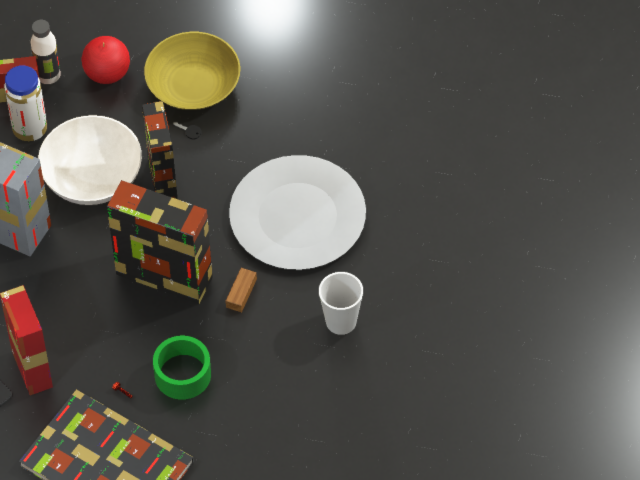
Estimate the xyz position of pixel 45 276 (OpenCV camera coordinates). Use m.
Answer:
(-0.461, 0.061, 4.513)

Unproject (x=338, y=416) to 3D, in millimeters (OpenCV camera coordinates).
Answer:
(30, 286, 4362)

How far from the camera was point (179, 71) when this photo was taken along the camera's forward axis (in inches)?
186.44

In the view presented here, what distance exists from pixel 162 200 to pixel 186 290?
19.1 centimetres

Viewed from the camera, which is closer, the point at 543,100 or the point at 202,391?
the point at 202,391

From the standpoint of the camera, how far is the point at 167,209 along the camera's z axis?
433.2 cm

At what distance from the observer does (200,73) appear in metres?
4.73

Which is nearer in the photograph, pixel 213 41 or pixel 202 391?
pixel 202 391

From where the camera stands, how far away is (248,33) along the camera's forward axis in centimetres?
478.4

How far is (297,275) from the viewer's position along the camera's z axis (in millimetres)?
4509

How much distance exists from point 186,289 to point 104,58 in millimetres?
475

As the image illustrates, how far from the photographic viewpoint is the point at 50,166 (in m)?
4.60

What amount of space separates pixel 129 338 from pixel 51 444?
0.24m

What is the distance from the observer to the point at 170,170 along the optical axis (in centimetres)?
451.8

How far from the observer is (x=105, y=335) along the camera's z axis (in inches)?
175.16

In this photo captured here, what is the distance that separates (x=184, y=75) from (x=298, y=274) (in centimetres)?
45.9

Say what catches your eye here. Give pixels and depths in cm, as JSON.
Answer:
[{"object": "block", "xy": [241, 289], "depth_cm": 446.8}, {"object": "bottle", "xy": [45, 52], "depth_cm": 465.1}]
